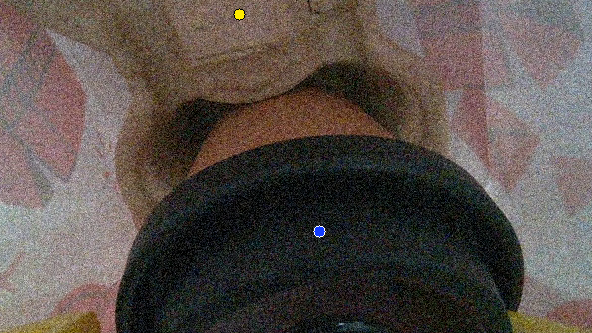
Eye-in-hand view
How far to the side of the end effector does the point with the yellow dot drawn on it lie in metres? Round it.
Left 0.01 m.

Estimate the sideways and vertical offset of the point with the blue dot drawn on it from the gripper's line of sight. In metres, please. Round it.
Right 0.01 m and up 0.04 m.

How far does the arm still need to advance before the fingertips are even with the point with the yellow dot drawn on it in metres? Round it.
~0.04 m.

